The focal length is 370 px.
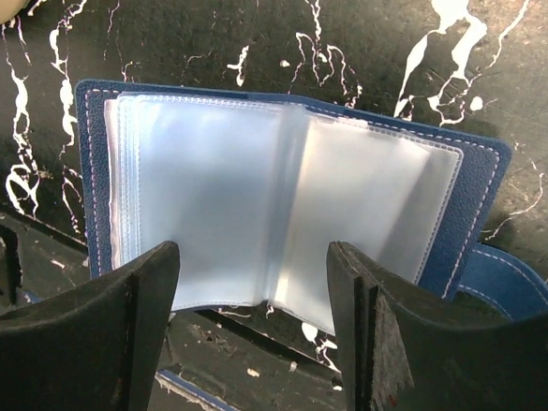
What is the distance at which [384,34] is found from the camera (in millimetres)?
131

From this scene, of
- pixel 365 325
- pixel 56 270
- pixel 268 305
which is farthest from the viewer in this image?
pixel 56 270

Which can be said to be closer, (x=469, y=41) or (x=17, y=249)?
(x=469, y=41)

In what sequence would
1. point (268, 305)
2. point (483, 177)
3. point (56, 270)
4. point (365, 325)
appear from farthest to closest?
point (56, 270)
point (268, 305)
point (483, 177)
point (365, 325)

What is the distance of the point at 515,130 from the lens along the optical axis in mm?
128

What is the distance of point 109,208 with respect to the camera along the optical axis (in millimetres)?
138

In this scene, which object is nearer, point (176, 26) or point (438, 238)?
point (438, 238)

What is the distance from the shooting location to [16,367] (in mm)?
51

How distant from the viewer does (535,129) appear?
126mm

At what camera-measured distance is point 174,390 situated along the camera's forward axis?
24.6 cm

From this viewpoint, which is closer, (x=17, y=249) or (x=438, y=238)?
(x=438, y=238)

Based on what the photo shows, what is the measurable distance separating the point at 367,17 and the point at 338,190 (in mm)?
63

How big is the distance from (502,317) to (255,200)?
113 mm

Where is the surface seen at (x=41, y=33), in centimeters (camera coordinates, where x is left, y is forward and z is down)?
(11.6, 18.2, -8.6)

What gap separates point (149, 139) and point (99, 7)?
0.083 meters

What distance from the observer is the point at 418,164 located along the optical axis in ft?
0.407

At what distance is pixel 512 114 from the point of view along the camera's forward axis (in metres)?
0.126

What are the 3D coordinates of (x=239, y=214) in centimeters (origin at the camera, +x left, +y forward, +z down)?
(1.4, 15.1, 0.4)

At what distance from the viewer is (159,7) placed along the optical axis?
15.6cm

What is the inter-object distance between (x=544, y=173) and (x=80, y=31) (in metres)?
0.206

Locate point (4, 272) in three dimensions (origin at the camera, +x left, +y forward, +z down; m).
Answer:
(0.196, 0.263, 0.049)

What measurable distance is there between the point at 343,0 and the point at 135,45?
3.73 inches

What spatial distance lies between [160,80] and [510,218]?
0.158 m
